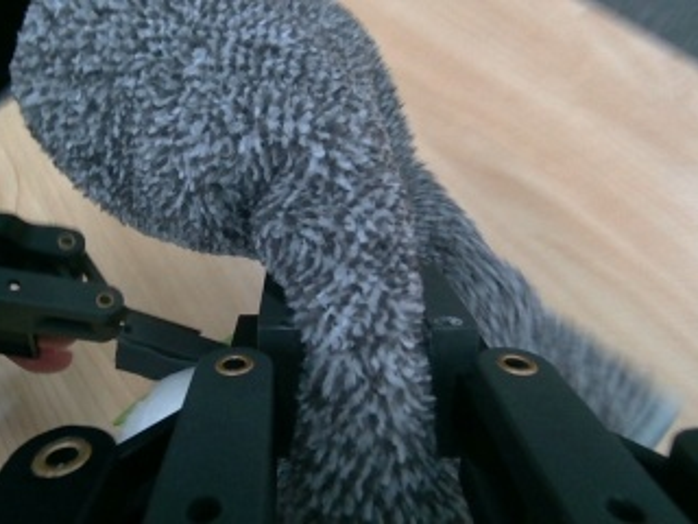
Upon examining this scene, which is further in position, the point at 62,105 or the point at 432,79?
the point at 432,79

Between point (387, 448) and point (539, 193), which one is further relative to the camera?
point (539, 193)

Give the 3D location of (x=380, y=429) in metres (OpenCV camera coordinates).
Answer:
(0.005, 0.025, 0.072)

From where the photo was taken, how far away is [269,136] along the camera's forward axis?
8.1 centimetres

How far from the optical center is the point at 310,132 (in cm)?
8.1

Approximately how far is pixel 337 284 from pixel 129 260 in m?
0.212

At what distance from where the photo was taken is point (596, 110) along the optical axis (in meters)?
0.272

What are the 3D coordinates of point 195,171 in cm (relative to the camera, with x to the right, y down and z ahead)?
(-2.8, -1.6, 8.3)

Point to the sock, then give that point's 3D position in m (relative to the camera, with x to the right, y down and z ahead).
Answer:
(306, 219), at (-0.007, -0.007, 0.080)

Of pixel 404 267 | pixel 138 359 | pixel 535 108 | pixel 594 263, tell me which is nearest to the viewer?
pixel 404 267

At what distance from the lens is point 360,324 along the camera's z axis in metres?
0.076

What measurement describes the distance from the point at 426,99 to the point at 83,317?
0.739 feet

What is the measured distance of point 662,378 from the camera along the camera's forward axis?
0.213 metres

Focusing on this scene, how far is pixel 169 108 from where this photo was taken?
0.083 m

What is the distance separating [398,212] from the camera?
3.24 inches

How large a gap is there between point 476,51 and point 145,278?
23.8 cm

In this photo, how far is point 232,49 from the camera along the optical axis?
83 millimetres

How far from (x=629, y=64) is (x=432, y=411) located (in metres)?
0.287
